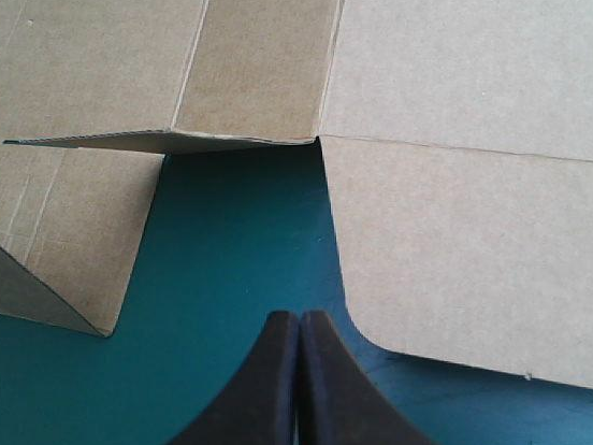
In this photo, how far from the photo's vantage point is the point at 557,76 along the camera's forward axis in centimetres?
24.8

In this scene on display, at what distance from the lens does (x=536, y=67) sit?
25.2cm

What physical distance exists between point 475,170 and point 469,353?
0.267ft

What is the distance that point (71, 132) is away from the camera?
1.064 feet

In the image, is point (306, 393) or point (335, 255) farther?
point (335, 255)

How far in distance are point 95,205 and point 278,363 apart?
24.2 centimetres

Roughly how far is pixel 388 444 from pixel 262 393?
22 mm

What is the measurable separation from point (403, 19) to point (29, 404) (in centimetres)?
28.1

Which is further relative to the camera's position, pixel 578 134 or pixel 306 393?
pixel 578 134

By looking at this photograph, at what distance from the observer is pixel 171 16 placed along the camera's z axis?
0.33 m

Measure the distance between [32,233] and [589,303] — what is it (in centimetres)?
28.8

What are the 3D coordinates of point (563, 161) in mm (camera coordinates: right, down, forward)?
(117, -27, 235)

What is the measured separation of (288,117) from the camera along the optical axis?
0.923 ft

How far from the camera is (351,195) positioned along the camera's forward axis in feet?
0.84

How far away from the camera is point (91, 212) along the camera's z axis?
304mm

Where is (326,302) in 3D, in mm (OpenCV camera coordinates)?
(14, 38, 253)

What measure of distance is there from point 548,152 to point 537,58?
0.05m

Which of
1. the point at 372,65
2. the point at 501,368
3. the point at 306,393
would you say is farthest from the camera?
the point at 372,65

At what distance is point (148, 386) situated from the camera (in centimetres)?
26.4

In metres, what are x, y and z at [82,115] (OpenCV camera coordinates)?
(-0.132, -0.066, 0.326)

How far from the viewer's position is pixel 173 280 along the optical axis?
0.916 ft

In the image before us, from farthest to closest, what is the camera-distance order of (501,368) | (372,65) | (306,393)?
(372,65)
(501,368)
(306,393)

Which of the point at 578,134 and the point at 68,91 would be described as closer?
the point at 578,134
